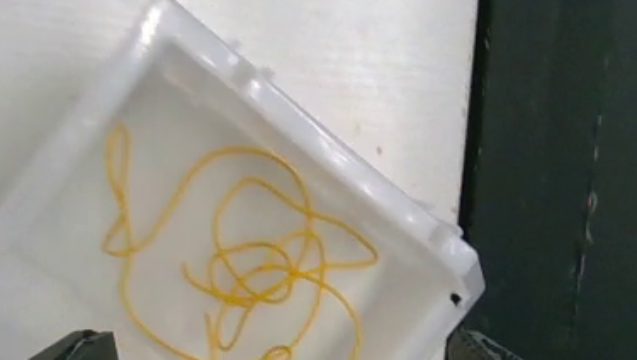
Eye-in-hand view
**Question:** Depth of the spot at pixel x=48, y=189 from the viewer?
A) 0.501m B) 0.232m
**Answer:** B

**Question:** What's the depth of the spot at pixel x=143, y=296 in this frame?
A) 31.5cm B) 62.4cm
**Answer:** A

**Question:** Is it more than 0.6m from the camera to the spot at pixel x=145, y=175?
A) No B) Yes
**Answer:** A

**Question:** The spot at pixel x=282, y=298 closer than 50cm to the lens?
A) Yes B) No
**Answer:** A

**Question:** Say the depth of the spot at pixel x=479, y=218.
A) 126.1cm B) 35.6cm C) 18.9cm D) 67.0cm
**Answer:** B

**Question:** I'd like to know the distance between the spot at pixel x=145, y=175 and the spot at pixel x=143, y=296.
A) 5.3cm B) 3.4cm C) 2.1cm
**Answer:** A

